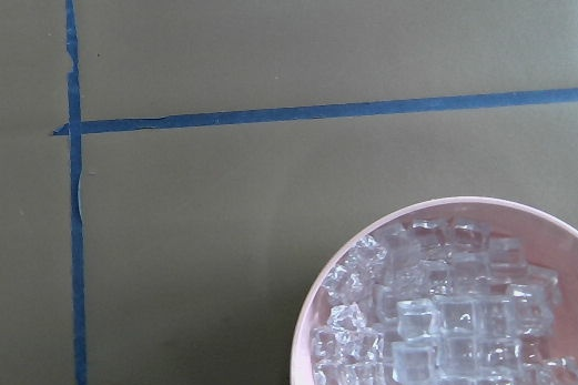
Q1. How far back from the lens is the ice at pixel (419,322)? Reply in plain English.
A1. It's roughly 33.2 centimetres from the lens.

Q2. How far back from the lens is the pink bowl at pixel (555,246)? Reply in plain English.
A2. It's roughly 30.9 centimetres from the lens.

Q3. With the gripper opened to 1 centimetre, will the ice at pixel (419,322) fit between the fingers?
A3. no

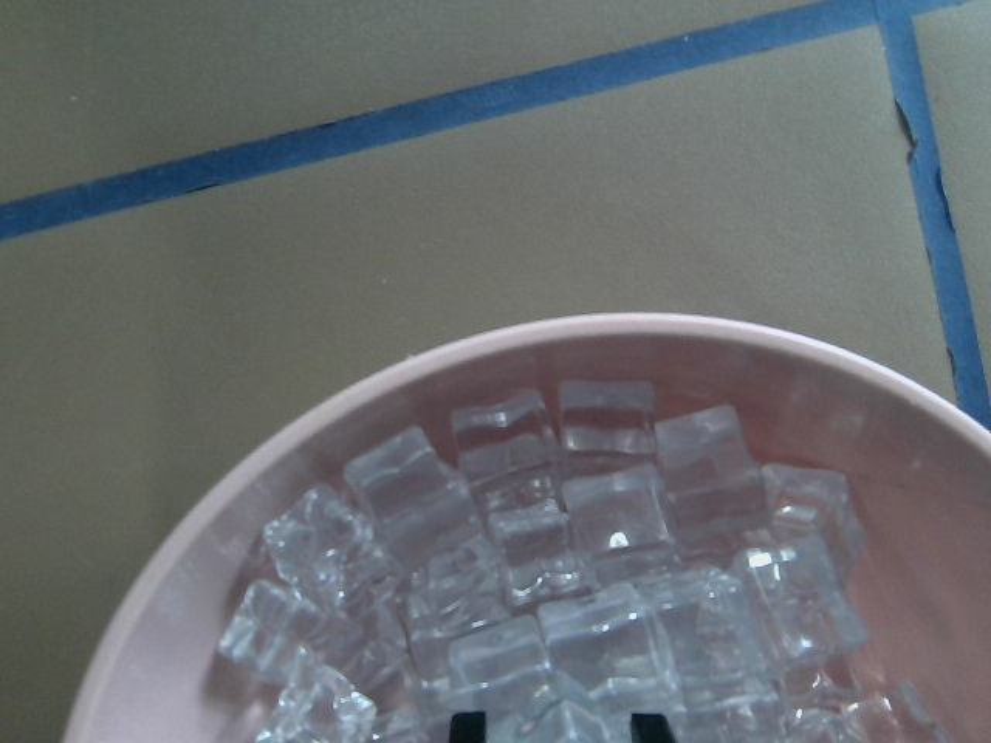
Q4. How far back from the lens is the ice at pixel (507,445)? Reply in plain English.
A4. It's roughly 17.0 centimetres from the lens.

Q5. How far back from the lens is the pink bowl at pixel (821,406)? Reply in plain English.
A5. It's roughly 14.2 centimetres from the lens.

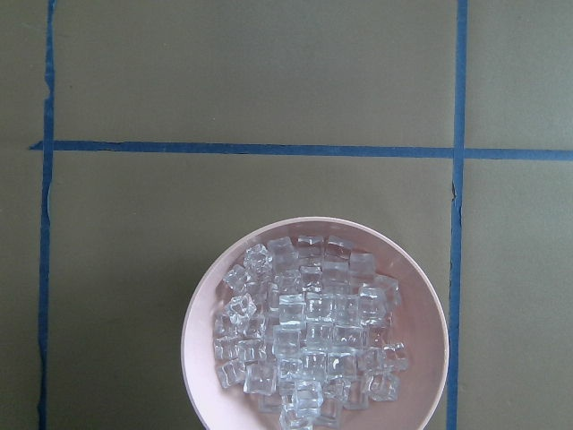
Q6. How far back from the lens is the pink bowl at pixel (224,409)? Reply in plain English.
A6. It's roughly 34.1 centimetres from the lens.

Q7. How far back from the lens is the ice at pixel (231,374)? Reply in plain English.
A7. It's roughly 35.5 centimetres from the lens.

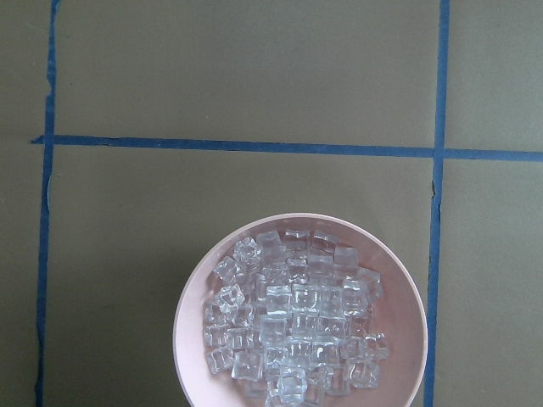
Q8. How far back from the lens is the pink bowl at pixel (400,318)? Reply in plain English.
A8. It's roughly 33.9 centimetres from the lens.

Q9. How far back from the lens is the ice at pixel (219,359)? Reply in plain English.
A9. It's roughly 35.6 centimetres from the lens.

